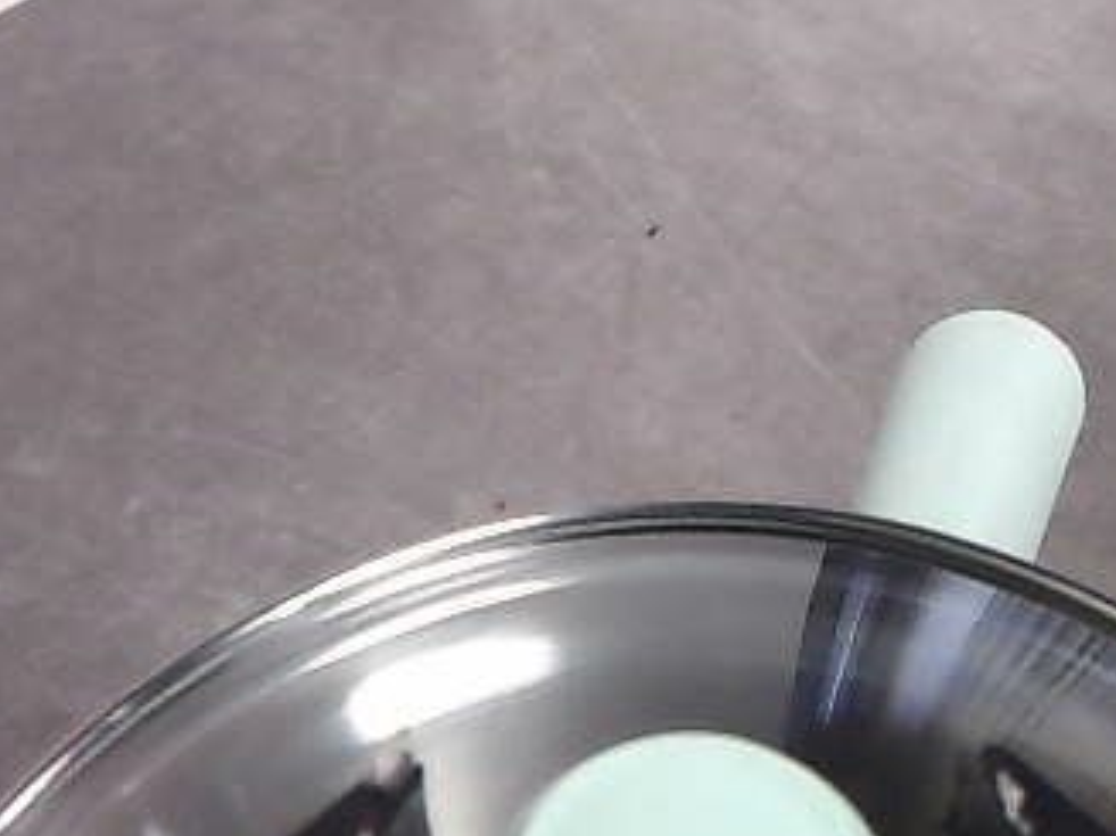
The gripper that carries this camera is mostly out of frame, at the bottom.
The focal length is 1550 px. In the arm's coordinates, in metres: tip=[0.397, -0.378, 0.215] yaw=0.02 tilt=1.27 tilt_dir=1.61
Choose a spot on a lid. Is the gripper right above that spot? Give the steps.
Lid: at (878, 650)
Spot straight below the gripper: (706, 804)
Error right in the picture ≈ 0.019 m
Error up in the picture ≈ 0.054 m
Picture right, in the arm's axes = (cos(yaw), sin(yaw)) = (cos(0.02), sin(0.02)) = (1.000, 0.020)
Picture up, in the arm's axes = (-sin(yaw), cos(yaw)) = (-0.020, 1.000)
Move = error right × picture right + error up × picture up = 0.019 × (1.000, 0.020) + 0.054 × (-0.020, 1.000) = (0.018, 0.054) m
Target = tip + move = (0.397, -0.378) + (0.018, 0.054) = (0.415, -0.324) m
Distance to move = √(0.018² + 0.054²) = 0.057 m
Lined up (within 0.02 m)? 0.057 ≥ 0.02, so no
